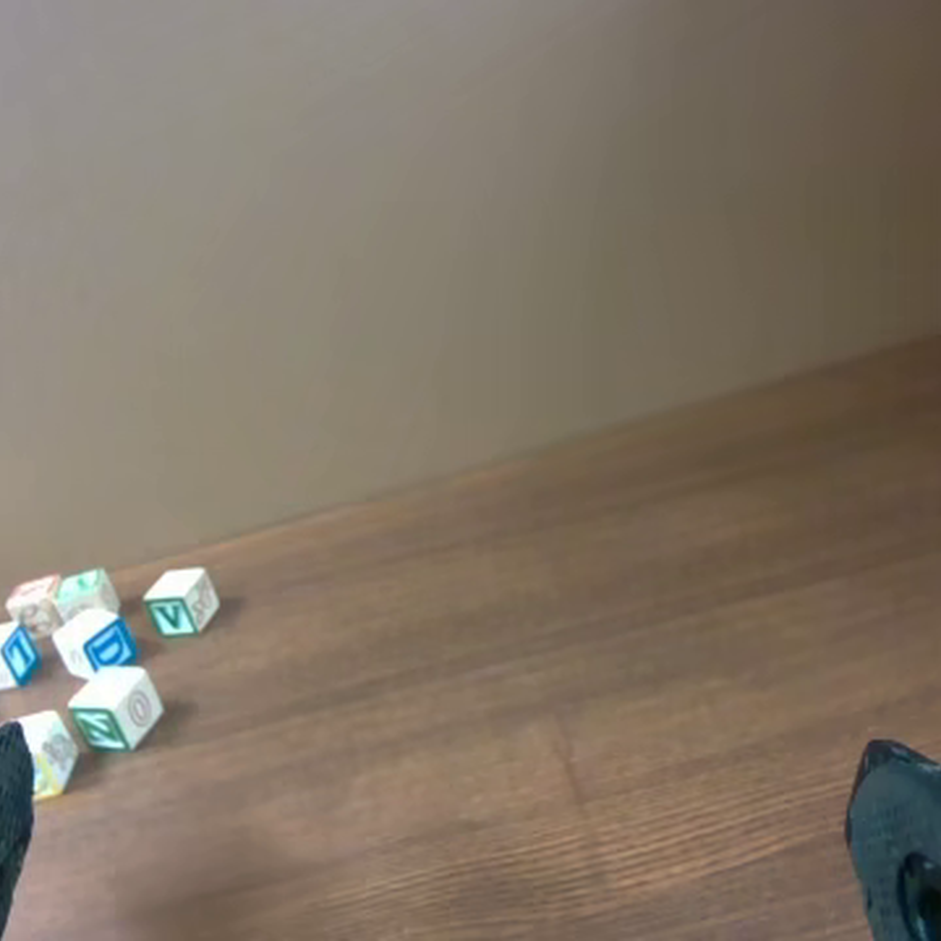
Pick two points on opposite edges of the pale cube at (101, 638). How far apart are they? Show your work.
Physical size ≈ 4.2 cm
Edges: (60, 653), (127, 630)
Apparent size = √((127 - 60)² + (653 - 630)²) = 71 px
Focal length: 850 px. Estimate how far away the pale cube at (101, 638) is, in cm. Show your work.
Distance from the camera = focal length × physical size / apparent size = 850 × 4.2 / 71 = 50.3 cm
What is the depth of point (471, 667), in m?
0.43
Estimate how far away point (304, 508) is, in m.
0.65
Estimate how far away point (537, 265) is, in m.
0.60
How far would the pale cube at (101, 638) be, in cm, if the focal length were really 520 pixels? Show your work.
Distance from the camera = focal length × physical size / apparent size = 520 × 4.2 / 71 = 30.8 cm
